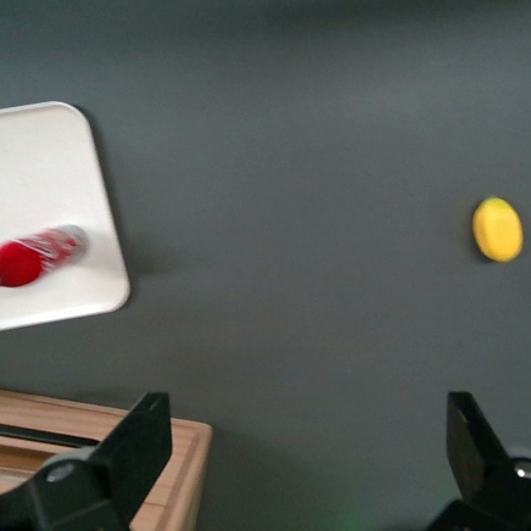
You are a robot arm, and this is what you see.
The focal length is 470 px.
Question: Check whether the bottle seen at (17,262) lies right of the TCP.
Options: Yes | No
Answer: No

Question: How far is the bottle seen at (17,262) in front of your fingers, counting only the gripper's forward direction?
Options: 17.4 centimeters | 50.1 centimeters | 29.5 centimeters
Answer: 29.5 centimeters

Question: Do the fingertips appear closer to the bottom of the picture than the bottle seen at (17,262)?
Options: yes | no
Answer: yes

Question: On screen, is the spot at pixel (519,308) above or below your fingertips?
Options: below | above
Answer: above

